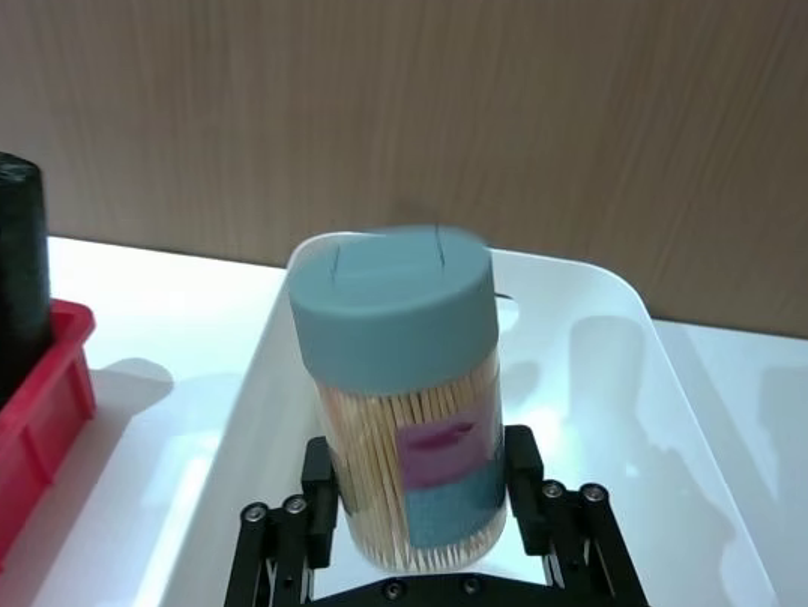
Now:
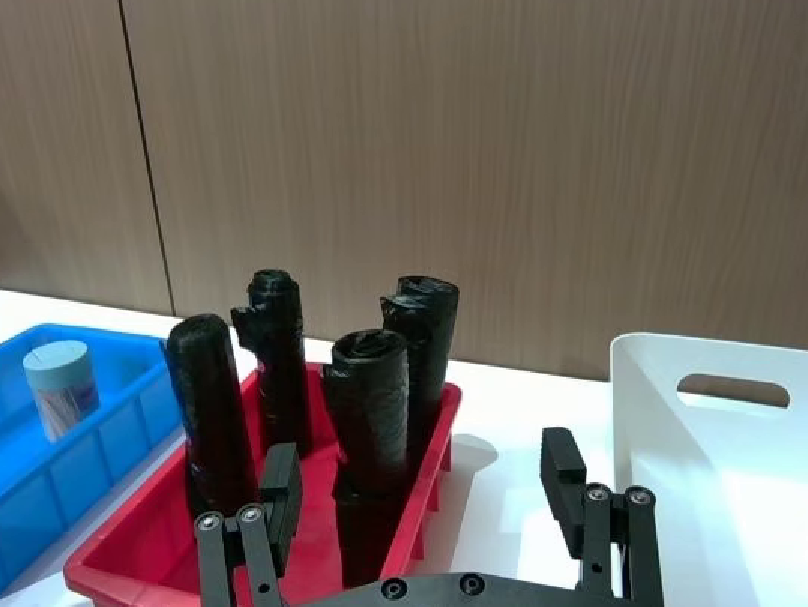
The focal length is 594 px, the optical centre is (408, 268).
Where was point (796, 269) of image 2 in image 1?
[550, 144]
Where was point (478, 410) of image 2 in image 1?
[165, 323]
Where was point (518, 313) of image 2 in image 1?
[227, 192]
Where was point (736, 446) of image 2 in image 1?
hidden
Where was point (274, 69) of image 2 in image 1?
out of view
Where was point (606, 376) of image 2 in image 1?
hidden
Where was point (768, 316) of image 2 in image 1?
[518, 199]
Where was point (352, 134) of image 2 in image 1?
out of view
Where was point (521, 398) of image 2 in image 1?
[228, 302]
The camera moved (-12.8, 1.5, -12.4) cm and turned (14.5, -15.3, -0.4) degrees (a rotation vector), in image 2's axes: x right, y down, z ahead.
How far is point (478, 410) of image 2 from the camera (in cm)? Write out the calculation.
Match in image 1: (165, 323)
Lens distortion: small
Corrected for the turn = (165, 323) rotated by (-14.5, 15.3, 0.4) degrees = (327, 472)
Disparity in x = 327 - 478 = -151 px
Pixels from centre = 327 - 408 = -81 px
Depth = (focal length · move right - pixels from centre · move ahead) / disparity = (594 · (-12.8) - (-81) · (-12.4)) / (-151) = (-7603.2 - 1004.4) / (-151) = -8607.6 / (-151) = 57.0 cm
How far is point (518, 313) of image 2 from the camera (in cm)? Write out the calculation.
Match in image 1: (227, 192)
Lens distortion: small
Corrected for the turn = (227, 192) rotated by (-14.5, 15.3, 0.4) degrees = (392, 343)
Disparity in x = 392 - 518 = -126 px
Pixels from centre = 392 - 408 = -16 px
Depth = (focal length · move right - pixels from centre · move ahead) / disparity = (594 · (-12.8) - (-16) · (-12.4)) / (-126) = (-7603.2 - 198.4) / (-126) = -7801.6 / (-126) = 61.9 cm
